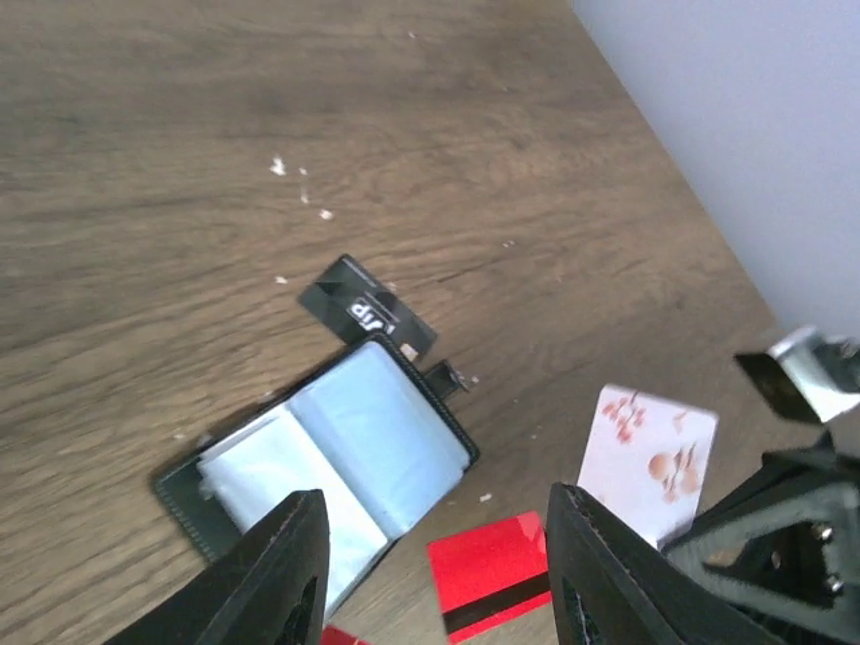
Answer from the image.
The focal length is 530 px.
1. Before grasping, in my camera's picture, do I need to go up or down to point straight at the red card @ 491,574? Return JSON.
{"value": "down"}
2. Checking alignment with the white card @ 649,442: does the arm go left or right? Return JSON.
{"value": "right"}
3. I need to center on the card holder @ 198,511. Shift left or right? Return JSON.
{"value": "left"}
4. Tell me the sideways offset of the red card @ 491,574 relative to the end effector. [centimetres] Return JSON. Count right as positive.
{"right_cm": 3.2}
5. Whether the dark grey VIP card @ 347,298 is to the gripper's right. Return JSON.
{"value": false}
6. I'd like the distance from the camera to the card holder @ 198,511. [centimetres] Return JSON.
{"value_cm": 24.9}
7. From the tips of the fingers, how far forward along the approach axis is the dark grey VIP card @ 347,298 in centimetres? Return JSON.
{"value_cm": 24.5}
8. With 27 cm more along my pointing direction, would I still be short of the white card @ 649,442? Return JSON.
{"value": false}
